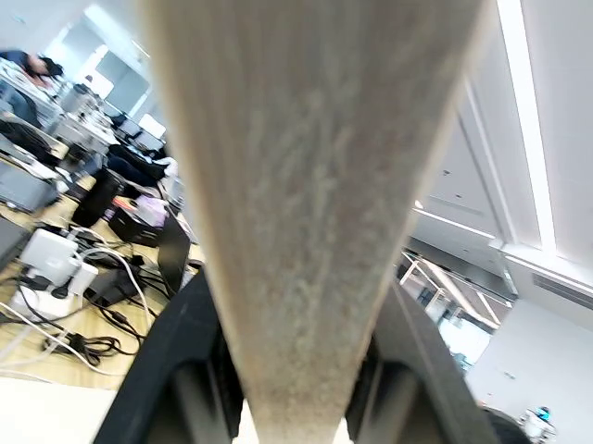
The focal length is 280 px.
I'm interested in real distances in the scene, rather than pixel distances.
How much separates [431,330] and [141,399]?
58 millimetres

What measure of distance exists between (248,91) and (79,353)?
670 mm

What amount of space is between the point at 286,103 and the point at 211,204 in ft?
0.061

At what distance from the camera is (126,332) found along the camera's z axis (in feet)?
2.174

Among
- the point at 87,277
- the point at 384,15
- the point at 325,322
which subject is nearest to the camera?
the point at 384,15

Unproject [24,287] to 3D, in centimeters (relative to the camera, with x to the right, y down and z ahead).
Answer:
(-52.4, 11.4, 54.3)

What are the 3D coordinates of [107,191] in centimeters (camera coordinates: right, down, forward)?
(-67.9, -13.8, 102.2)

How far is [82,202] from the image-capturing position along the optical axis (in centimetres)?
100.5

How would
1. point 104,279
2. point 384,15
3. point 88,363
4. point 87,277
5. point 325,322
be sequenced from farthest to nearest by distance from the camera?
1. point 104,279
2. point 87,277
3. point 88,363
4. point 325,322
5. point 384,15

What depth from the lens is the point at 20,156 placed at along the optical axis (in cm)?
113.1

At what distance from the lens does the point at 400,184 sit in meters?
0.042

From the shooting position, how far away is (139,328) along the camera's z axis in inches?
27.64

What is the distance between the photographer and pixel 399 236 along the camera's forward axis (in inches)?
1.82

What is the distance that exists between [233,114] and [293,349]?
0.047m

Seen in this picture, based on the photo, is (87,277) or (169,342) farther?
(87,277)

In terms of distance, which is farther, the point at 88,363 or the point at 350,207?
the point at 88,363

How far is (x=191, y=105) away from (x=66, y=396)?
1.936 feet

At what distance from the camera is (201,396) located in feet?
0.194

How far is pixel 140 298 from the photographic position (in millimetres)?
824

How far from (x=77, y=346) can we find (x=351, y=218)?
666 mm

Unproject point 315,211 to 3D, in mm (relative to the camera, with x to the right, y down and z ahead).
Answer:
(3, -3, 43)

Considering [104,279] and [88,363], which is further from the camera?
[104,279]

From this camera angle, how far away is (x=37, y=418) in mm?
377
